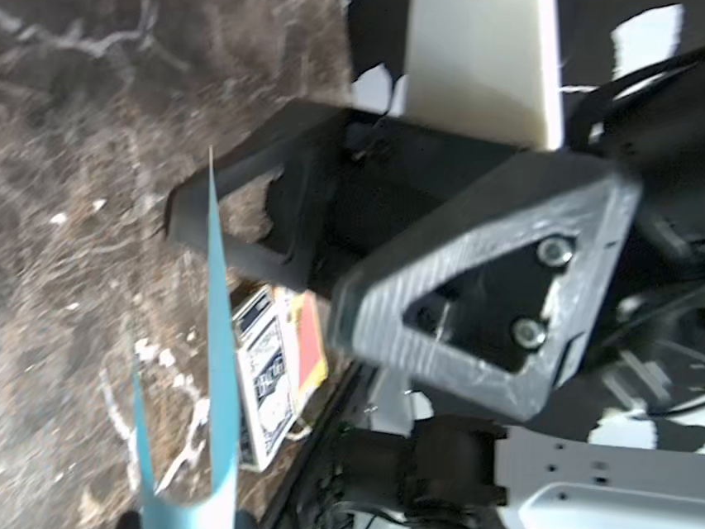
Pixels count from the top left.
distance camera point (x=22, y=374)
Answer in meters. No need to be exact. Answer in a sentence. I'd say 0.22 m.
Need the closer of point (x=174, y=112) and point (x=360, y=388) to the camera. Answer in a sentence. Point (x=174, y=112) is in front.
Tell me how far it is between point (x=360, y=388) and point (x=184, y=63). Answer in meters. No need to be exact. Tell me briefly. About 0.37 m.
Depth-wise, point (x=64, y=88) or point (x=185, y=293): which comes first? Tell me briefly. Should be point (x=64, y=88).
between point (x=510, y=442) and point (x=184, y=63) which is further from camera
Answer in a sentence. My answer is point (x=510, y=442).
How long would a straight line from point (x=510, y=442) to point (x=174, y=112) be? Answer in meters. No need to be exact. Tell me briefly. Best guess: 0.34 m.
